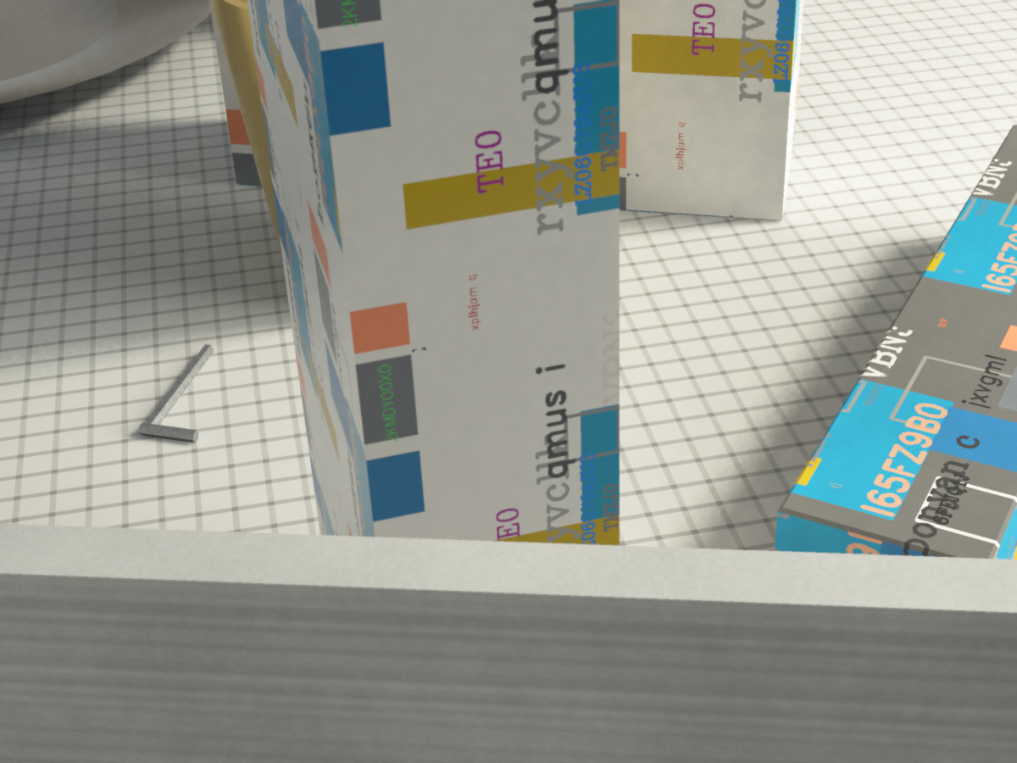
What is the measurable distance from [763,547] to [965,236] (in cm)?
10.8

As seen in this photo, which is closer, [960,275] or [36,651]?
[36,651]

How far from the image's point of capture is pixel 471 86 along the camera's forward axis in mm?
216

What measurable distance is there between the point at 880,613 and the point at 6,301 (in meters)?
0.366

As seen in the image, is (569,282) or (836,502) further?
(836,502)

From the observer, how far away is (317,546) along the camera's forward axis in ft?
0.700

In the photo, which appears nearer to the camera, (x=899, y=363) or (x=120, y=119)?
(x=899, y=363)

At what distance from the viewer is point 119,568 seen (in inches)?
8.31

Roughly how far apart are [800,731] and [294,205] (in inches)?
5.07

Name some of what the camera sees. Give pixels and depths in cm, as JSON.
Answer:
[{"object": "box", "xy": [930, 409], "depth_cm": 37.1}]

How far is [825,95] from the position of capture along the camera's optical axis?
1.968ft

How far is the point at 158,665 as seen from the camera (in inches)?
8.59

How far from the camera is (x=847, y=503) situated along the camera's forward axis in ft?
1.129

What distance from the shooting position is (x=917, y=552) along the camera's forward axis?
0.332m

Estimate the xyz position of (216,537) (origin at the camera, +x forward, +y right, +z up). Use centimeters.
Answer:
(21.5, -3.9, -2.1)

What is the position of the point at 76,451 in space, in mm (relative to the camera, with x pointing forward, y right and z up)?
(435, -116, -19)

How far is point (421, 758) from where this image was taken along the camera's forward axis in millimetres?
223

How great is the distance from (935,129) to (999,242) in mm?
153
